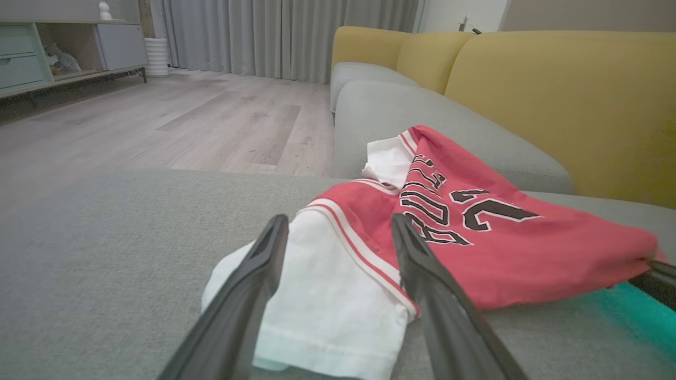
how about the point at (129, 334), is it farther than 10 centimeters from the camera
yes
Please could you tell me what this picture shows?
It shows a gripper's view of a red and white shirt lying on a grey and yellow sofa in what looks like a living room.
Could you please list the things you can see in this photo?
I can see a red and white shirt, a grey and yellow sofa, two dark gripper fingers, a low cabinet, grey curtains, a white ribbed container and a wood-look floor.
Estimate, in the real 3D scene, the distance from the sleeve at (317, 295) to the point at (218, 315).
approximately 10.6 centimeters
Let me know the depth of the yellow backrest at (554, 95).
approximately 75.1 centimeters
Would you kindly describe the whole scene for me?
A red and white shirt with dark lettering lies on the grey seat of a sofa with yellow backrests, and two dark gripper fingers reach in from the bottom edge. Something dark touches the shirt at the right, near a teal glow on the seat. Behind the sofa are a pale wood-look floor, a low cabinet and grey curtains.
